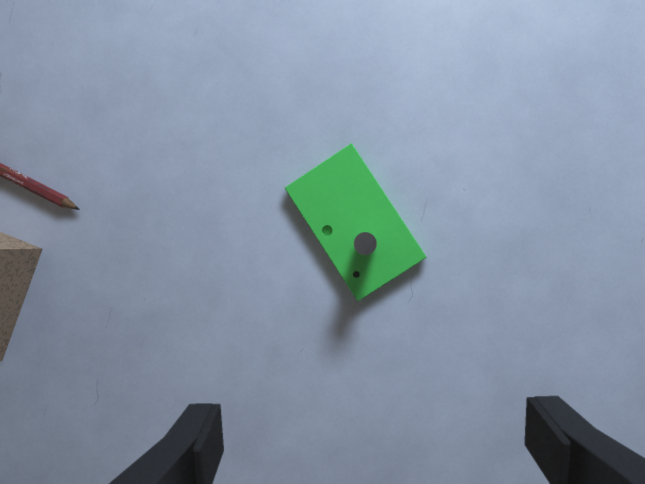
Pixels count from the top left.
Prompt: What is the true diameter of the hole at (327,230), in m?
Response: 0.007 meters

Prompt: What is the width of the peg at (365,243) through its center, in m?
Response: 0.013 meters

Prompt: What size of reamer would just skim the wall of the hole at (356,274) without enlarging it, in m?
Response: 0.005 meters

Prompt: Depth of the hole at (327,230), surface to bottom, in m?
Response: 0.003 meters

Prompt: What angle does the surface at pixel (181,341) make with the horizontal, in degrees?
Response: 0°

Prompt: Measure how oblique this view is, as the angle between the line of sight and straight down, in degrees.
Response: 5°

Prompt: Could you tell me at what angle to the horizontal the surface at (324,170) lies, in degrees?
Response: 0°

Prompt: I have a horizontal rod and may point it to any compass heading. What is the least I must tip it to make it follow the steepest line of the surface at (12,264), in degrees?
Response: 90°

